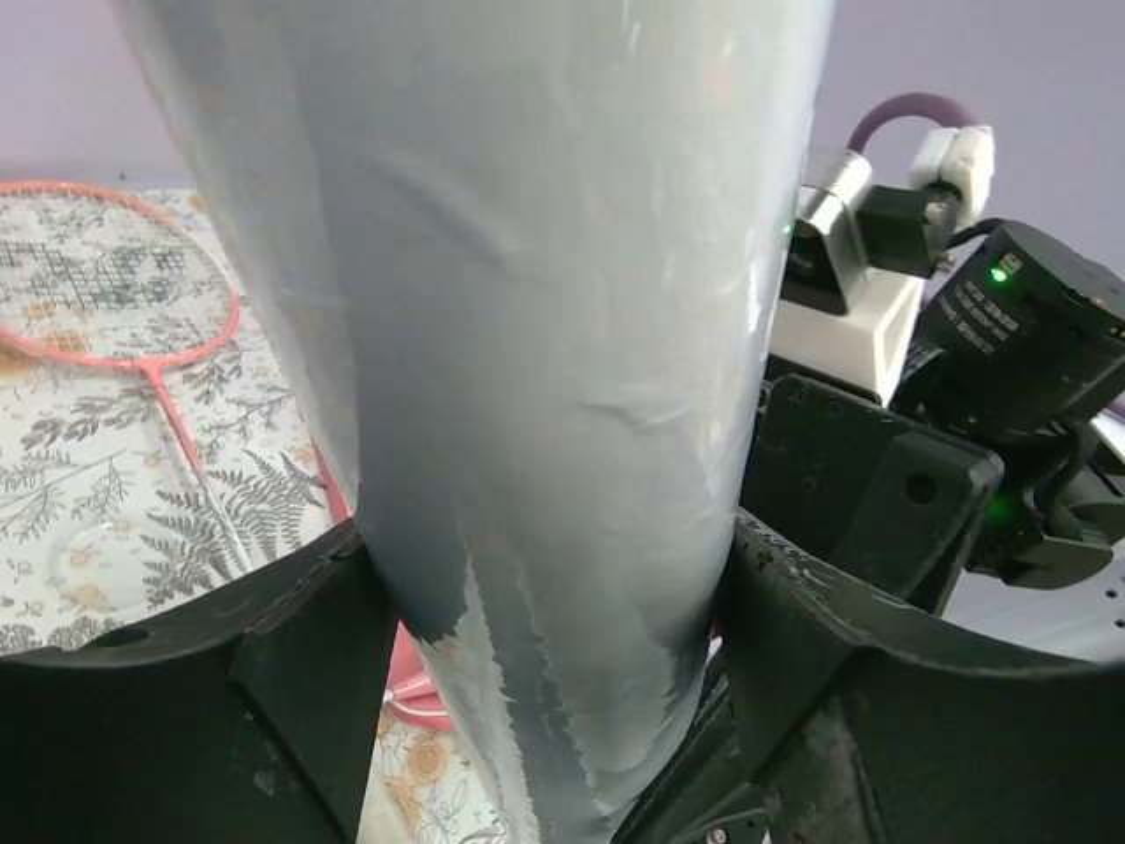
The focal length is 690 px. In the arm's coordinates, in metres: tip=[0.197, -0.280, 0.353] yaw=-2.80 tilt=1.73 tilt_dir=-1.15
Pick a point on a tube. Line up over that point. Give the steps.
Tube: pixel (529, 317)
Spot straight below the gripper: below the image
Gap right in the image ≈ -0.038 m
Gap up in the image ≈ -0.046 m (as if seen from straight overhead; perspective puts the point's pixel above the landing spot)
Image right, in the arm's axes = (cos(yaw), sin(yaw)) = (cos(-2.80), sin(-2.80)) = (-0.942, -0.335)
Image up, in the arm's axes = (-sin(yaw), cos(yaw)) = (0.335, -0.942)
Move = gap right * image right + gap up * image up = -0.038 * (-0.942, -0.335) + (-0.046) * (0.335, -0.942) = (0.020, 0.056) m
Target = tip + move = (0.197, -0.280) + (0.020, 0.056) = (0.217, -0.224) m
Length of the move = sqrt(0.020^2 + 0.056^2) = 0.059 m
Lined up before the move (within 0.02 m)? 0.059 >= 0.02, so no
